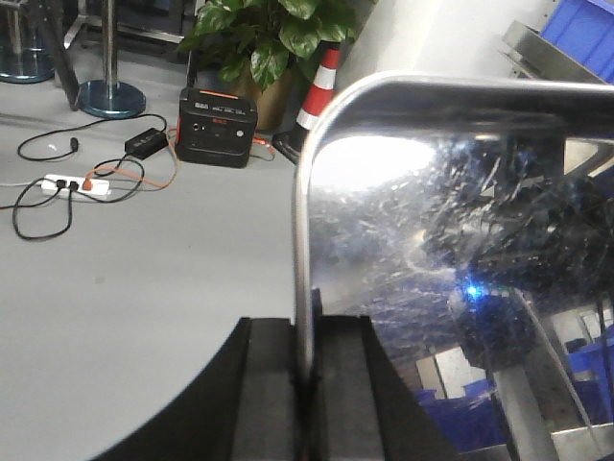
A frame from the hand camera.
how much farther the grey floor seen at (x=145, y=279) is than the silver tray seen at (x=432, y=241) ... 1.23 m.
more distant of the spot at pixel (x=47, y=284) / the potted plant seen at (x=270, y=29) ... The potted plant seen at (x=270, y=29).
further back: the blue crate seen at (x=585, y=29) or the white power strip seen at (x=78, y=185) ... The white power strip.
